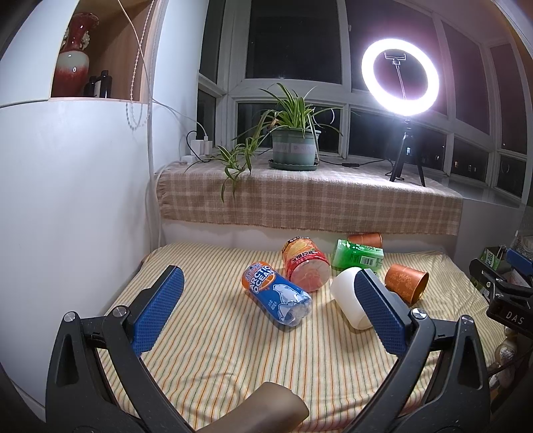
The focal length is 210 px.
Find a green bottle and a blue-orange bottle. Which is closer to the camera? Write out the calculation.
Green bottle: at (358, 255), depth: about 41.8 cm
Blue-orange bottle: at (276, 293), depth: about 29.7 cm
Depths: 29.7 < 41.8
Closer to the camera: blue-orange bottle
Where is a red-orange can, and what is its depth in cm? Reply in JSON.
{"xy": [305, 263], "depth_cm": 35.2}
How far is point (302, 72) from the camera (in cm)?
102.2
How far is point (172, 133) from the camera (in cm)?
57.6
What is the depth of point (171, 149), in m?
0.588
